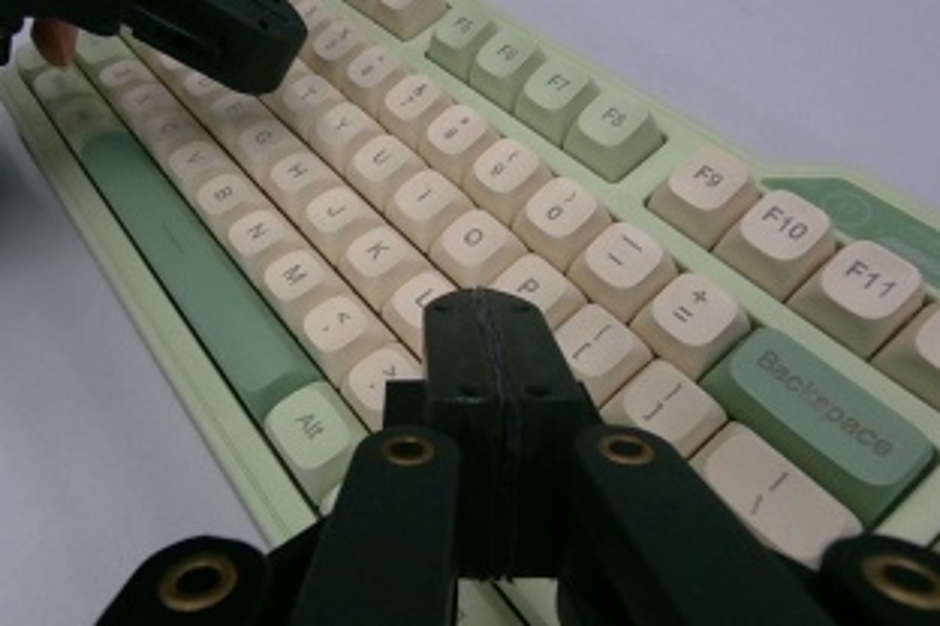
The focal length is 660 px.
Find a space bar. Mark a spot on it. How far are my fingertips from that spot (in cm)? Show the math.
Where the fingertips would meet: pixel (469, 338), depth ~ 11.2 cm
Space bar: pixel (266, 365), depth ~ 15.0 cm
Ahead = object depth - fingertip depth = 15.0 - 11.2 = 3.8 cm
Right of the fingertips ~ -4.3 cm
Down from the fingertips ~ 0.8 cm
Distance = sqrt(ahead**2 + right**2 + down**2) = sqrt(3.8**2 + (-4.3)**2 + 0.8**2) = 5.8 cm
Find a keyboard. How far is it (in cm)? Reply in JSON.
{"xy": [796, 326], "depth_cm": 13.2}
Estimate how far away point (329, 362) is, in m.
0.147
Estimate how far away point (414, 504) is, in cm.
6.2
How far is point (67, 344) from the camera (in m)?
0.198
